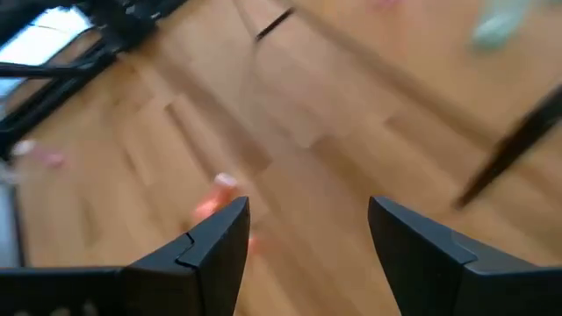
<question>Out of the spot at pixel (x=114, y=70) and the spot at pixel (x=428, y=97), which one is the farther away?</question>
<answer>the spot at pixel (x=114, y=70)</answer>
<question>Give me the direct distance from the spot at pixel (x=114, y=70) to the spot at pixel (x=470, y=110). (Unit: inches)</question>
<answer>25.1 inches</answer>
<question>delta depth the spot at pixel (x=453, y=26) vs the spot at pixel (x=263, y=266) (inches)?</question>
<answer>2.0 inches</answer>
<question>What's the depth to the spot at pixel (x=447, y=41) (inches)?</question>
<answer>15.1 inches</answer>
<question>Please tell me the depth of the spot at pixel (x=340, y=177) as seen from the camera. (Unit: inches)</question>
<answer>14.0 inches</answer>
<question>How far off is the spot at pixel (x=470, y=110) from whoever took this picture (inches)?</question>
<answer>13.4 inches</answer>
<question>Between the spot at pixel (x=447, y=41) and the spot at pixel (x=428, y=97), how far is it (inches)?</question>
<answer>3.7 inches</answer>
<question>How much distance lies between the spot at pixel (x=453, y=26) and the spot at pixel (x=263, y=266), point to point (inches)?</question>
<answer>16.1 inches</answer>
